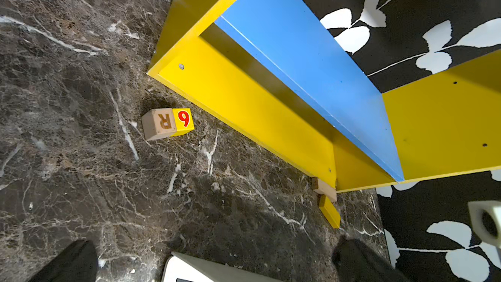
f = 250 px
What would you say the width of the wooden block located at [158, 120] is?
Looks like 1.5 inches.

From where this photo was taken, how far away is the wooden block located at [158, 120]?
11.9 inches or so.

